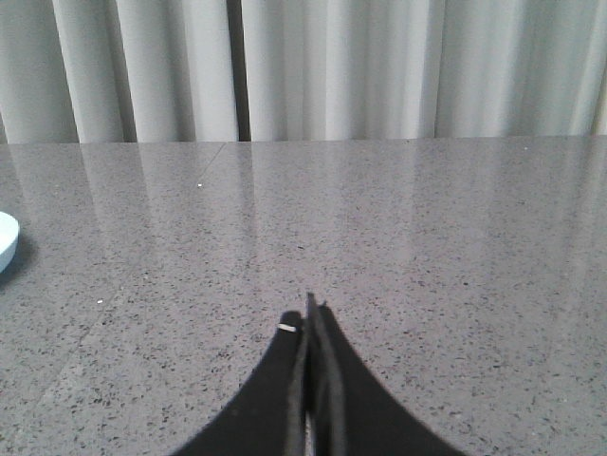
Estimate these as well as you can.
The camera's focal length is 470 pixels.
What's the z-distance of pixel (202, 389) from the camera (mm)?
234 mm
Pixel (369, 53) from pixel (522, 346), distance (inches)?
19.9 in
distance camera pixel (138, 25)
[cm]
66.2 cm
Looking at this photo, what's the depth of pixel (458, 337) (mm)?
266 mm
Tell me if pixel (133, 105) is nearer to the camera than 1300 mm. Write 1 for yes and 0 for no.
1
